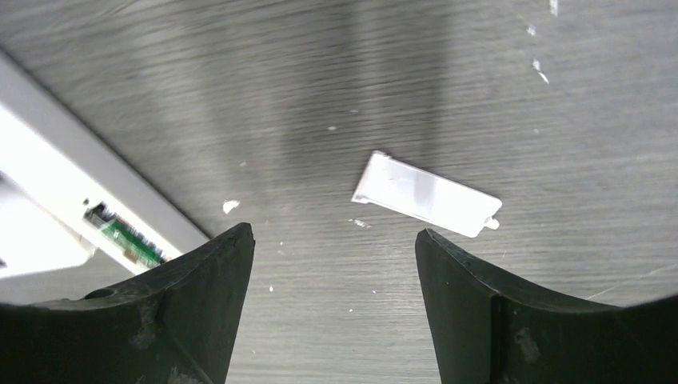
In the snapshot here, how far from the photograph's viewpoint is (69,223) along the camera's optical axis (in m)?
0.163

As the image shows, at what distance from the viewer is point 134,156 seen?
0.160m

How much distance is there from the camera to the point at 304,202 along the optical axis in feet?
0.542

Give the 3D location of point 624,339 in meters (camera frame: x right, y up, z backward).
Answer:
(0.037, -0.019, -0.045)

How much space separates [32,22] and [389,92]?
0.447 ft

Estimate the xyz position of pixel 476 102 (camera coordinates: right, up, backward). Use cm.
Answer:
(5.0, 3.4, -12.8)

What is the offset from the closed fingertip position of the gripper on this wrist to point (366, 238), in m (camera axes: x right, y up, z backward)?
(0.016, -0.006, -0.025)

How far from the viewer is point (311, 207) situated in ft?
0.546

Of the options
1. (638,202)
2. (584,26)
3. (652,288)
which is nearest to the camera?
(584,26)

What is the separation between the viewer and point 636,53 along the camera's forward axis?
11.3 cm

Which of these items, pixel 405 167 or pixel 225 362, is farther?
pixel 405 167

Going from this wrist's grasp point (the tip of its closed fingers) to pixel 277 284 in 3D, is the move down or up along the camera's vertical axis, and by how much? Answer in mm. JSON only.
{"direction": "down", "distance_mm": 37}

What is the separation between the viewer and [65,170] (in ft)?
0.470

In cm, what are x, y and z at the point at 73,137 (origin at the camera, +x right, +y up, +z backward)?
(-11.5, 2.4, -14.7)

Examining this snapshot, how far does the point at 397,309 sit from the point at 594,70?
5.95 inches

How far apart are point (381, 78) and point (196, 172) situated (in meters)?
0.095

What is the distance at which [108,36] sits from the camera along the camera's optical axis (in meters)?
0.128

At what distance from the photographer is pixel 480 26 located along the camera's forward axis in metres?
0.113

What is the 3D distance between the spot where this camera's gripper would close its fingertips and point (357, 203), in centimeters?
2.1

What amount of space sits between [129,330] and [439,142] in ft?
0.390

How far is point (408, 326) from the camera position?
8.43 inches

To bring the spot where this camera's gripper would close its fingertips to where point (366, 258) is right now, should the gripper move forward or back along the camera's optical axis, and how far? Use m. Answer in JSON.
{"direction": "forward", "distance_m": 0.033}

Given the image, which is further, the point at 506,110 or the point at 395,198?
the point at 395,198

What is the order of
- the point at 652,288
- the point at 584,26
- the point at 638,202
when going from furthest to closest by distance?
the point at 652,288 > the point at 638,202 > the point at 584,26

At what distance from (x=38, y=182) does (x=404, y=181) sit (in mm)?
160

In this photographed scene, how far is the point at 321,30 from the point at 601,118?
10.7cm
